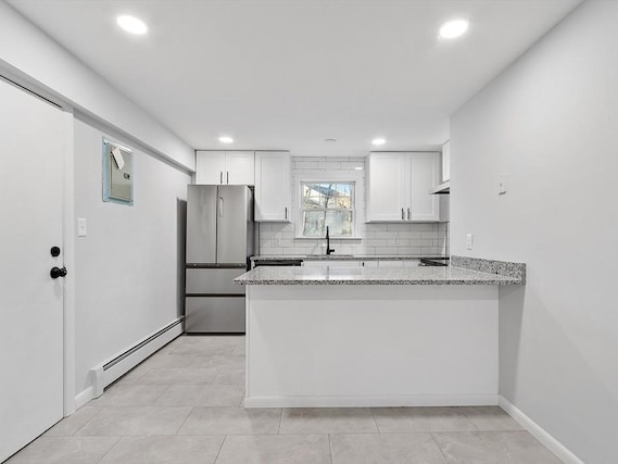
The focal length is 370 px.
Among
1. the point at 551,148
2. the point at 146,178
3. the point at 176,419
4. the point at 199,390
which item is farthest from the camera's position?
the point at 146,178

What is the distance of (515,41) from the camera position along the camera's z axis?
6.92 ft

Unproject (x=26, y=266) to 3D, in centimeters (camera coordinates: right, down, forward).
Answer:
(-155, 19, 209)

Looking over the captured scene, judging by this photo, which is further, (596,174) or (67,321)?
(67,321)

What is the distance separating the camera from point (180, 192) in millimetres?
4451

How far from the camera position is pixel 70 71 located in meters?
2.36

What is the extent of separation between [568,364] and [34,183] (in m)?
3.02

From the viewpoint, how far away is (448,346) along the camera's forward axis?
245cm

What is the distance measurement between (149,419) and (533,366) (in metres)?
2.34

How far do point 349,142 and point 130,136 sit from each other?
234cm

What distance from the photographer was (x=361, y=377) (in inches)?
96.6

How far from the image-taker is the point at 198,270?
437 centimetres

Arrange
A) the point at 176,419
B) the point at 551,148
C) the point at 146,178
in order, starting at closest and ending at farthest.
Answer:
the point at 551,148, the point at 176,419, the point at 146,178

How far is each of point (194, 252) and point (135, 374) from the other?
5.18 feet

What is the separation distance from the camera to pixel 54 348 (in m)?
2.29

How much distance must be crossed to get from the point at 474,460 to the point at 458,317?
0.84 metres

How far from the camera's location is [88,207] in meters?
2.63

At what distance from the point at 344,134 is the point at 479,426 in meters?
2.94

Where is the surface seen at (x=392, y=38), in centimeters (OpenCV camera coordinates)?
(48, -111, 212)

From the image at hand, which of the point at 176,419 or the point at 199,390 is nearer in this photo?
the point at 176,419

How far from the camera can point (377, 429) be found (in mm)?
2182

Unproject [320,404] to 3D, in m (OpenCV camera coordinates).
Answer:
(0.08, 1.14, 2.44)
